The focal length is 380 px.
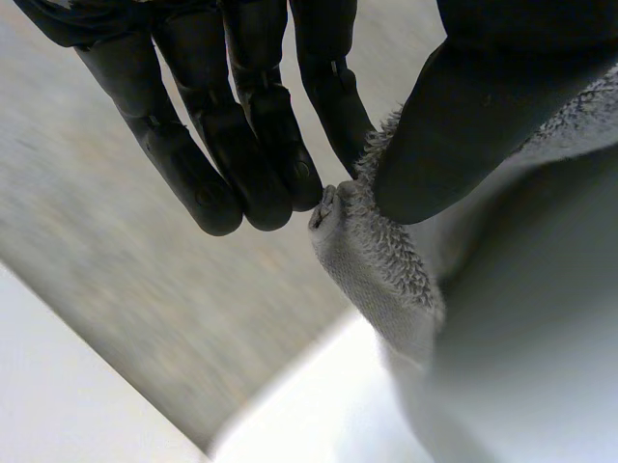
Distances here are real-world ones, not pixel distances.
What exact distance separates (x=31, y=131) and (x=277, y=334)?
1.351 feet

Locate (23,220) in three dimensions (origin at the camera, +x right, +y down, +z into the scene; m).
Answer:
(-0.360, -0.018, 0.473)

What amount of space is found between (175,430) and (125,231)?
0.939 ft

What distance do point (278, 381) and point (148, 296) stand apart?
223mm

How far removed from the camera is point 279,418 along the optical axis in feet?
1.545

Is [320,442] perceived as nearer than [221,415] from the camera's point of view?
Yes

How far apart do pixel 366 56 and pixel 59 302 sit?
1.773 ft

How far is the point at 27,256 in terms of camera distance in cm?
48.0

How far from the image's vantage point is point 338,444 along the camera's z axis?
14.06 inches

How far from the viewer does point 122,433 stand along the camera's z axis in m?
0.441

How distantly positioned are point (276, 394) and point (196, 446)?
0.146 metres

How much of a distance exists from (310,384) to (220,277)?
0.188 m

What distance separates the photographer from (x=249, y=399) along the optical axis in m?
0.566

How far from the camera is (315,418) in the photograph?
416mm

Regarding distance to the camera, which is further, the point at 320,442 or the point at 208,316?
the point at 208,316

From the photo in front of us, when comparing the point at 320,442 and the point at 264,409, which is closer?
the point at 320,442

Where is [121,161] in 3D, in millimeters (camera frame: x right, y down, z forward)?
(-241, -93, 481)

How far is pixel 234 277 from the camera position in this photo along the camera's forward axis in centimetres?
53.3

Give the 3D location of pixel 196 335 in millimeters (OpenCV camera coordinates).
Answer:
(-161, 143, 536)

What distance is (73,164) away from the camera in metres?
0.472

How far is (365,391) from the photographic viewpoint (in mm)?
391
